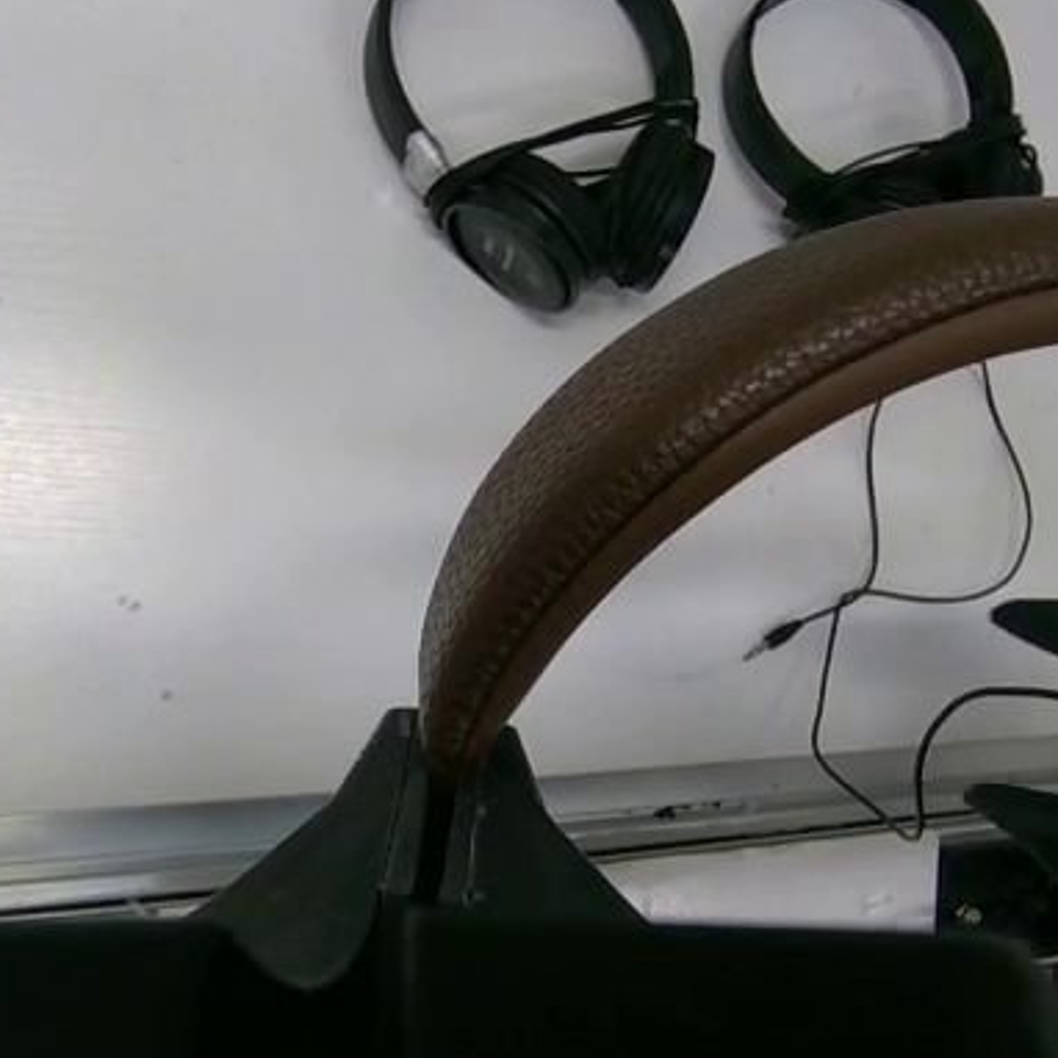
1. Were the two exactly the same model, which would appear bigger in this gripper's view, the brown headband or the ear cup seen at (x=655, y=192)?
The brown headband.
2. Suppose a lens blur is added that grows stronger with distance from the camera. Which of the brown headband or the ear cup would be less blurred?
The brown headband.
